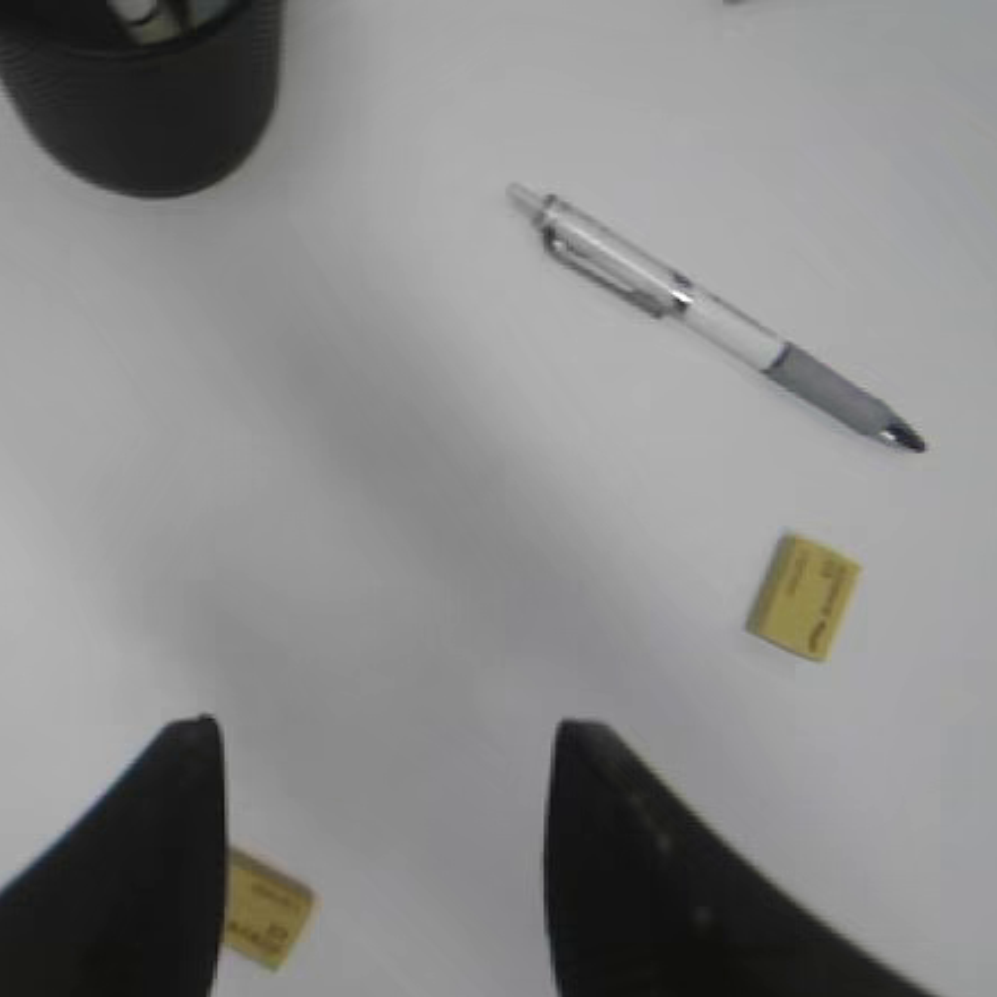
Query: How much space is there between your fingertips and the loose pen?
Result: 25.6 cm
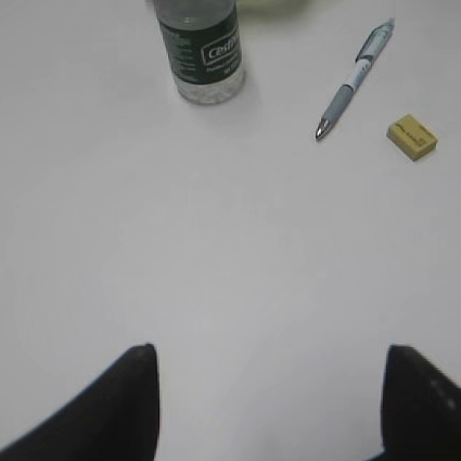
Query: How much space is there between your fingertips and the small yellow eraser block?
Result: 32.3 cm
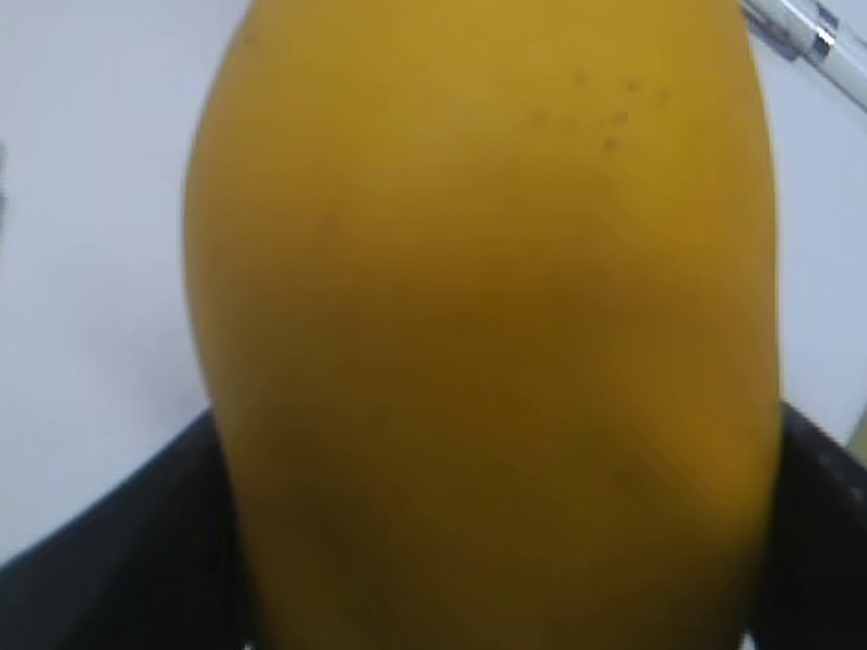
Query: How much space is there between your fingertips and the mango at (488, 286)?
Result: 5.1 cm
